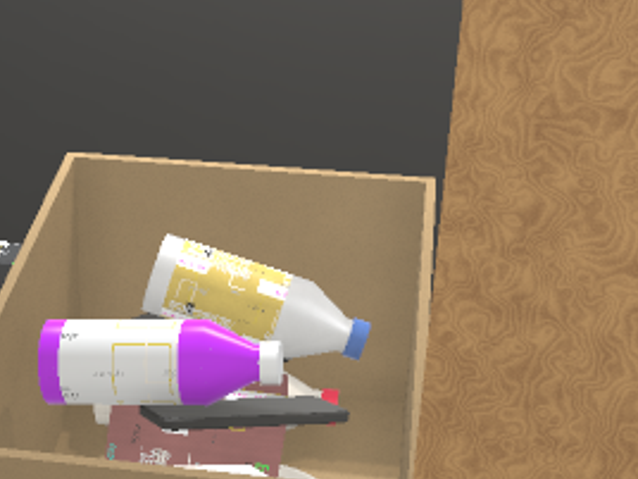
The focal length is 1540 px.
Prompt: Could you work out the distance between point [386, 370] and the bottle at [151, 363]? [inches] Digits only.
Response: 12.8

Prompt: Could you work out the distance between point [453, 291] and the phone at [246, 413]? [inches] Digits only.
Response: 14.5

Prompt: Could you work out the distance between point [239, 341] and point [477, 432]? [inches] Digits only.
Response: 13.0

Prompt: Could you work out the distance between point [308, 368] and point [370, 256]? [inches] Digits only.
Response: 5.0

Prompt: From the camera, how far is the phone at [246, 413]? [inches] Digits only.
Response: 42.3

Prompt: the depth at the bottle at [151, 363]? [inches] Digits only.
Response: 41.7

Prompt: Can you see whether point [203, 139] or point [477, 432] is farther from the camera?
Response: point [203, 139]

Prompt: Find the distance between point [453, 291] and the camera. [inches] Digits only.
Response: 29.0

